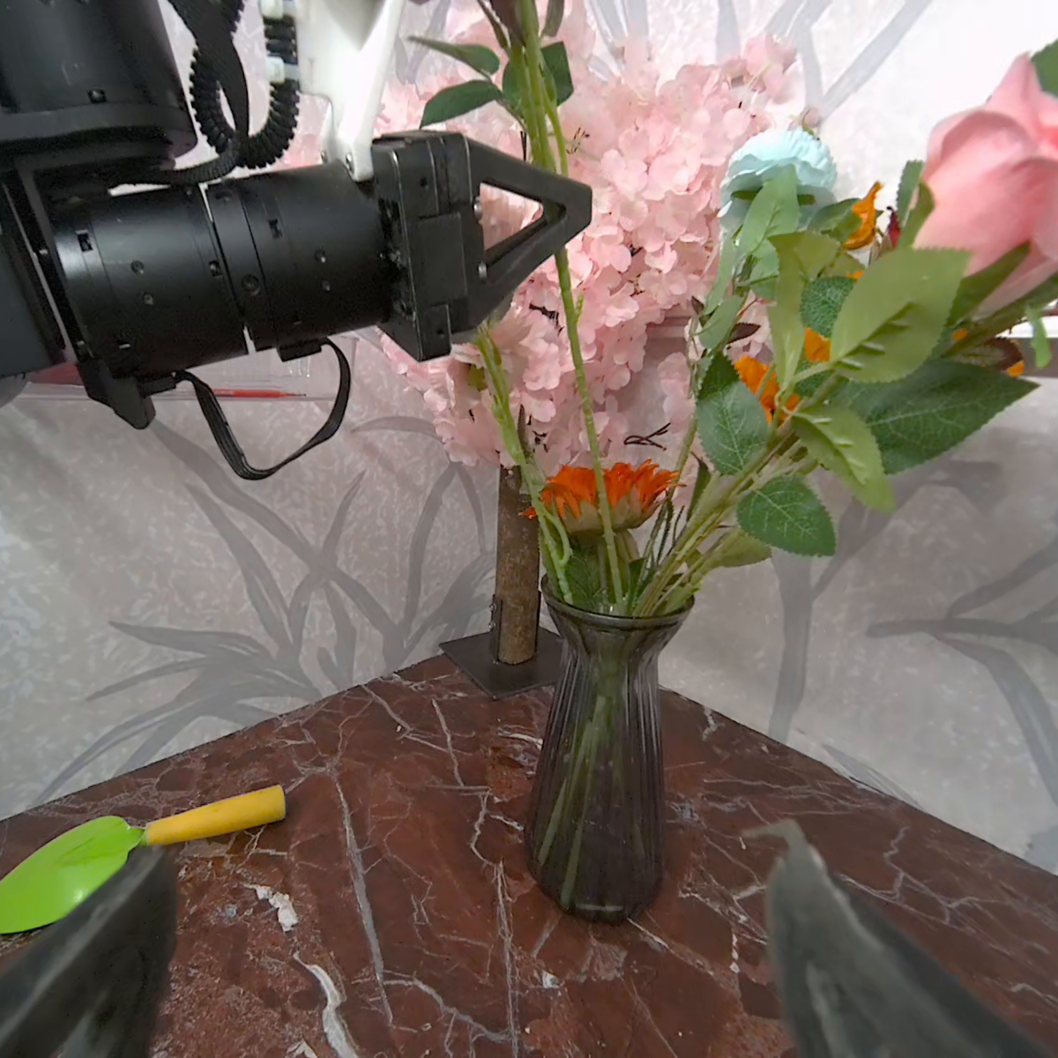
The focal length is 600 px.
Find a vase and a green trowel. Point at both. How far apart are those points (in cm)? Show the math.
Vase: at (596, 813), depth ≈ 40.1 cm
Green trowel: at (67, 868), depth ≈ 42.0 cm
Gap in the image plane ≈ 37.3 cm
Depth gap = 42.0 - 40.1 = 1.9 cm
Straight-line distance = √(gap in the image plane² + depth gap²) = √(37.3² + 1.9²) = 37.3 cm
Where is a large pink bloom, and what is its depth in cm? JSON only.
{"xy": [1037, 163], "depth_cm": 15.2}
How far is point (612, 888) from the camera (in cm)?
40.5
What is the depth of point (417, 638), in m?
0.820
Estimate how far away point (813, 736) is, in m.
0.602
